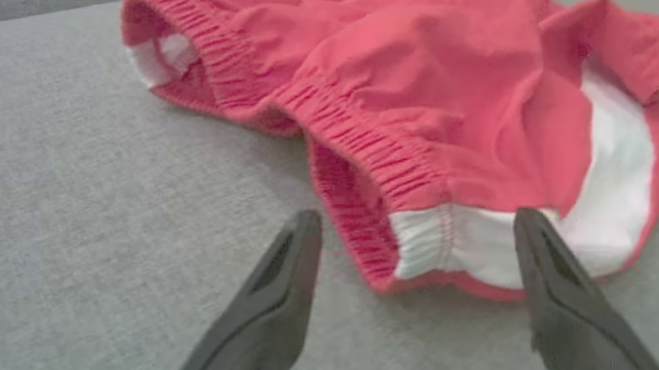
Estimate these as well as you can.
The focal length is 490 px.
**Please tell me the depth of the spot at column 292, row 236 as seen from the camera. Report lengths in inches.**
Approx. 3.8 inches.

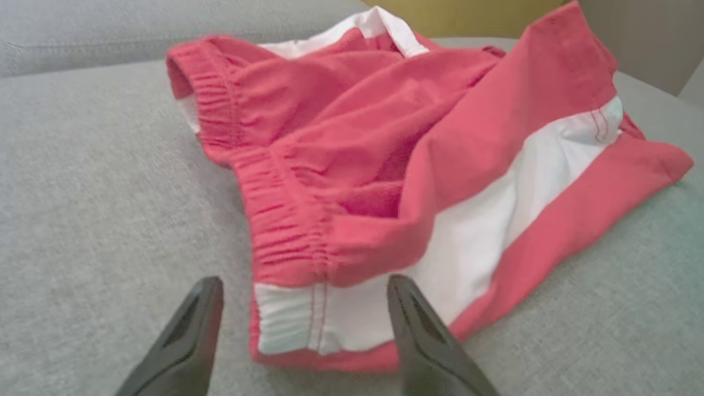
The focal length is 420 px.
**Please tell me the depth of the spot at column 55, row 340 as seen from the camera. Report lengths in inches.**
Approx. 4.4 inches.

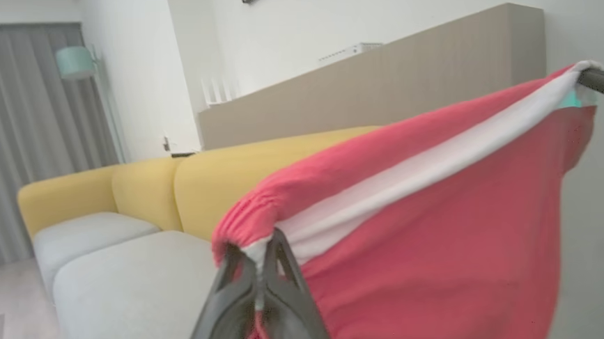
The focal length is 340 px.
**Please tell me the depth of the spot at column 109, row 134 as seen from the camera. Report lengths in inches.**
Approx. 127.3 inches.

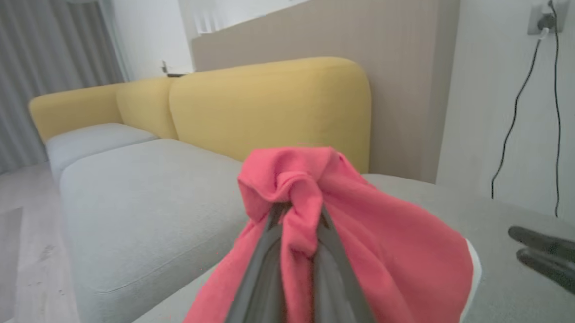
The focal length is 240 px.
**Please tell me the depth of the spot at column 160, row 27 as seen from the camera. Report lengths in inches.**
Approx. 71.8 inches.

